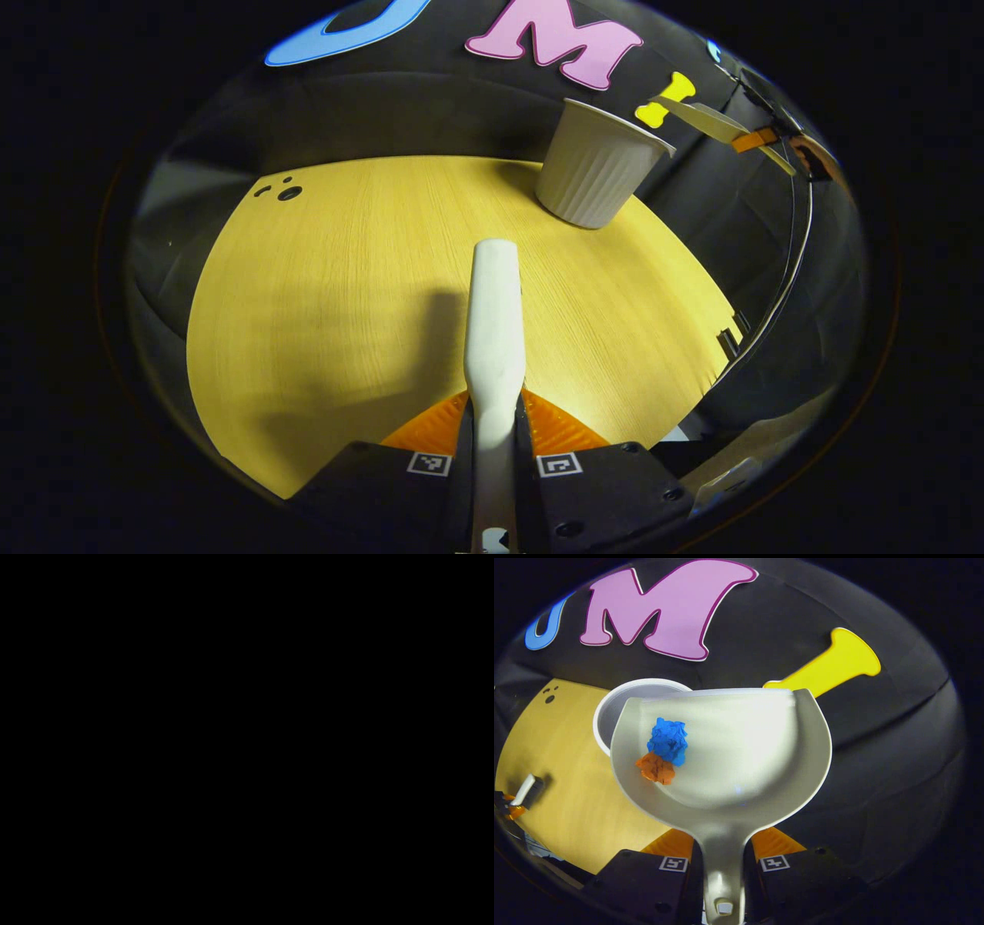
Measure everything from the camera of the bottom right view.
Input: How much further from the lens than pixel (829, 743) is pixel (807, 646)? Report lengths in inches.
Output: 3.0 inches farther.
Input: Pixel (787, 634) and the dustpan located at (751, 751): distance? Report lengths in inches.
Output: It's about 8.8 inches.
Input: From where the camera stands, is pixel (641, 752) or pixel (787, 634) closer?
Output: Pixel (641, 752) sits closer.
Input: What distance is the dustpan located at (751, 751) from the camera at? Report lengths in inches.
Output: About 6.9 inches.
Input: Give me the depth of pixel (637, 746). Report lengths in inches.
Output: Depth: 6.3 inches.
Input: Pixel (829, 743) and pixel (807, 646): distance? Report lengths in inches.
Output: Estimated: 8.0 inches.
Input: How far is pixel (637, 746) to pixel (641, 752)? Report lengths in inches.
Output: They're about 0.4 inches apart.
